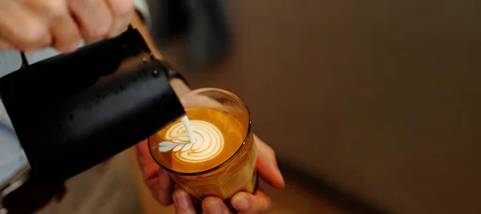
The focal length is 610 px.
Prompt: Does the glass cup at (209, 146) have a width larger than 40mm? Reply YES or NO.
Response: YES

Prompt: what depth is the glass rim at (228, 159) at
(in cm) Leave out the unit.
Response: 45.3

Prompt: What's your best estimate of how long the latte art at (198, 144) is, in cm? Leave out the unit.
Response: 5.1

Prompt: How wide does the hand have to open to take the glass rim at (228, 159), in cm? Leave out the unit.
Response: 8.0

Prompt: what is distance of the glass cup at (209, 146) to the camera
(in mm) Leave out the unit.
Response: 484

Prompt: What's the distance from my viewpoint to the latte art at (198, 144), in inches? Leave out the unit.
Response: 19.1

